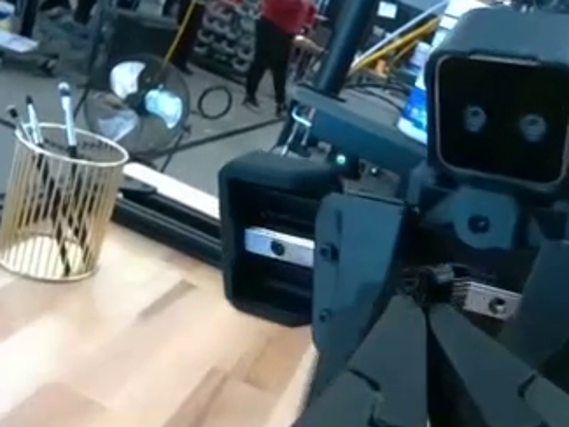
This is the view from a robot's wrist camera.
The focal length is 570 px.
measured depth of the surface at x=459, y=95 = 16.7 centimeters
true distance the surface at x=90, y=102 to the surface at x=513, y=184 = 346.0 centimeters
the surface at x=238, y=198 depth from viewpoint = 20.8 centimeters
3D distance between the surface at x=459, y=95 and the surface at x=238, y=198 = 8.6 centimeters
